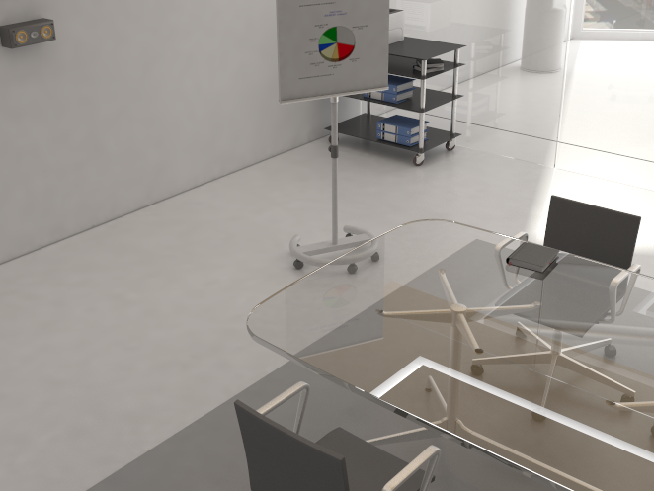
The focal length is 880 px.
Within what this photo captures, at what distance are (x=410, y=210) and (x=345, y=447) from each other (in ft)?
10.3

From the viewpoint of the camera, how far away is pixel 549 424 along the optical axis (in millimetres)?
2721

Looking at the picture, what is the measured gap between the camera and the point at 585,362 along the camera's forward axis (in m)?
3.03

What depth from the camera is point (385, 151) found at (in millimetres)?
7127

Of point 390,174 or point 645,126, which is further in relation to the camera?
point 390,174

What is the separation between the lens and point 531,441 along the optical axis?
104 inches

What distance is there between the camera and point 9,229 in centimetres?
531

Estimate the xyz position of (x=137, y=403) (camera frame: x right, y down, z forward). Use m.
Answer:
(-0.87, 0.73, 4.03)

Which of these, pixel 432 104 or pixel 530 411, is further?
pixel 432 104

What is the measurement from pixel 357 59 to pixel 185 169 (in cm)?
195

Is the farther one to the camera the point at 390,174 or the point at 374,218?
the point at 390,174

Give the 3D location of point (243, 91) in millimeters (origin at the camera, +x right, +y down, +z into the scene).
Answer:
(-632, -1168, 6574)

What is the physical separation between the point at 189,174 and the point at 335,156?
169 cm

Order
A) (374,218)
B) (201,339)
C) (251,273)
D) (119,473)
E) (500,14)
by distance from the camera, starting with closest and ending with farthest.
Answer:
(119,473) < (201,339) < (251,273) < (374,218) < (500,14)

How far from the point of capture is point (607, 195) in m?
6.25

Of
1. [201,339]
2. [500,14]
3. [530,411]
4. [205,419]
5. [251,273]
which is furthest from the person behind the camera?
[500,14]

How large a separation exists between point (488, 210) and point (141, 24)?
8.66ft

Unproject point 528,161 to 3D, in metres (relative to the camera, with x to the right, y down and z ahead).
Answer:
(1.56, -0.66, 6.87)

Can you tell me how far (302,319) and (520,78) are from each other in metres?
4.03

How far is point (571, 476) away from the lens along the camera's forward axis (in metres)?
2.51

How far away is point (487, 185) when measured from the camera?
644cm

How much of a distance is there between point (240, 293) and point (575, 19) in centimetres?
319

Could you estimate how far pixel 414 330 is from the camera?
322 cm
